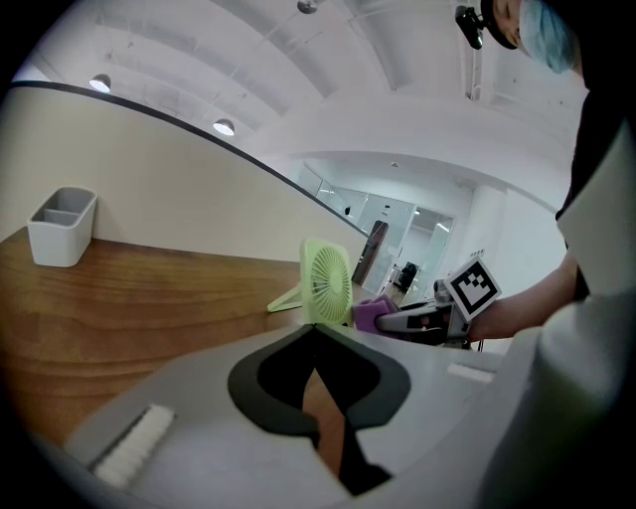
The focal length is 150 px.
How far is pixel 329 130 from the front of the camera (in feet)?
7.522

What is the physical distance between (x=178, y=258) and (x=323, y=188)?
4.608m

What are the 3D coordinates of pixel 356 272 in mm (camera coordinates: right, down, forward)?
(456, 225, 1605)

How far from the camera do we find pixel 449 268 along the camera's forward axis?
2.380 meters

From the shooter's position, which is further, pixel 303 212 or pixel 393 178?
pixel 393 178

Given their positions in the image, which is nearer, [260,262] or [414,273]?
[260,262]

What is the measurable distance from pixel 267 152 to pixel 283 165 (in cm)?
68.0

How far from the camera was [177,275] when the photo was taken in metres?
0.203

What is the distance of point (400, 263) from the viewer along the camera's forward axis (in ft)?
12.576

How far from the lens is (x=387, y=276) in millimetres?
3313

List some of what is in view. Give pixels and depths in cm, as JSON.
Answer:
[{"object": "cloth", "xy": [370, 315], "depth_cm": 24.3}, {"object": "fan", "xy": [327, 283], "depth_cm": 20.9}]

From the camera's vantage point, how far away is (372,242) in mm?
1566

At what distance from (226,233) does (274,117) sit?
4.956 meters

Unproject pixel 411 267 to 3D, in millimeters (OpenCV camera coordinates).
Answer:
(2699, 431, 3732)

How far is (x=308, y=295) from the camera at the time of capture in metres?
0.178

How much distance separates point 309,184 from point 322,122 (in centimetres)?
178.6

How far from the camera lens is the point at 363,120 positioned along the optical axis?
1910mm

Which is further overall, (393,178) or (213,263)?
(393,178)
